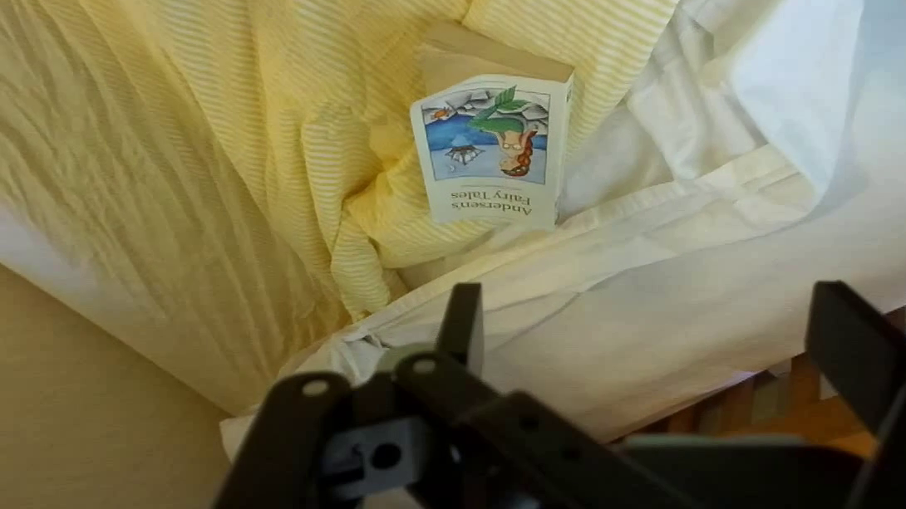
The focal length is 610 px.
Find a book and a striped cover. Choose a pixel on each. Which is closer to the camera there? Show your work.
Book: at (489, 119), depth ~ 51.0 cm
Striped cover: at (212, 80), depth ~ 65.0 cm
Depths: 51.0 < 65.0
Answer: book
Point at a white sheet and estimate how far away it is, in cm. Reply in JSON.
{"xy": [648, 302], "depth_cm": 65.3}
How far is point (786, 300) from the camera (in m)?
0.59
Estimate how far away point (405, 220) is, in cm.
66.1
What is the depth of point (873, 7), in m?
0.43
